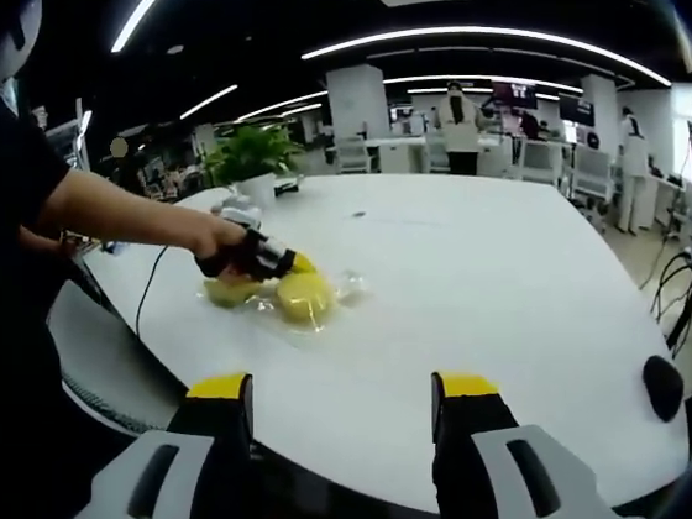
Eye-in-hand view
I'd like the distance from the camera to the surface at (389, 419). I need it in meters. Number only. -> 0.214
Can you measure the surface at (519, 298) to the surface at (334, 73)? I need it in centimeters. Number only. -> 585.0
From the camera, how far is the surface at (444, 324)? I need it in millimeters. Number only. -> 316
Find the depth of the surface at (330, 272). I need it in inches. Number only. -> 18.7
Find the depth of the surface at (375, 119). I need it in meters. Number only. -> 4.958
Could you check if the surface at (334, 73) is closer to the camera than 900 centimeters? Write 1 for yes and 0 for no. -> 1
